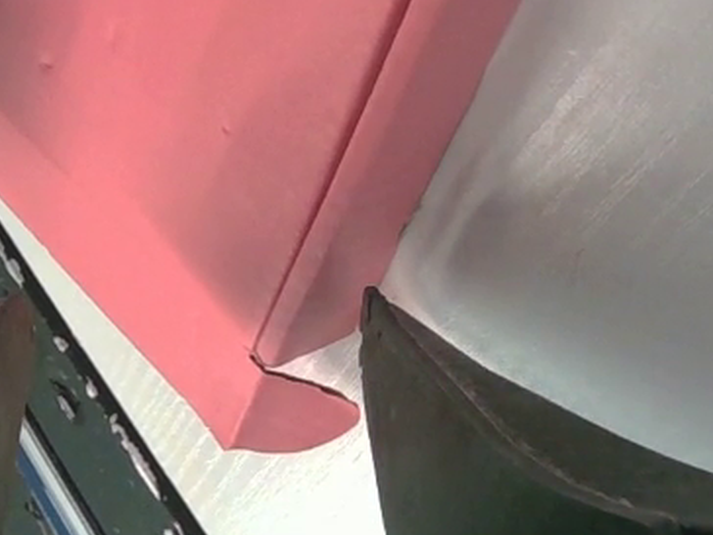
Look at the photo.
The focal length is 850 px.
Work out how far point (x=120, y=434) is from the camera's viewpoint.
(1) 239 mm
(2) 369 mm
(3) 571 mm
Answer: (1) 239 mm
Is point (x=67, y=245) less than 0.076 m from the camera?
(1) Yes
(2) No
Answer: (2) No
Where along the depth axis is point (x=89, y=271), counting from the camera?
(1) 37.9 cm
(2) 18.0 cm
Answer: (2) 18.0 cm
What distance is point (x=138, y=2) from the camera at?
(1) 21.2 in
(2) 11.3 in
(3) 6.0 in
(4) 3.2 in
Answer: (3) 6.0 in
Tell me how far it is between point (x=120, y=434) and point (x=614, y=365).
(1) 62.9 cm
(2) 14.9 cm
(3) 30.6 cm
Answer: (2) 14.9 cm
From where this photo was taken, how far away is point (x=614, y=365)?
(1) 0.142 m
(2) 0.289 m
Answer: (1) 0.142 m
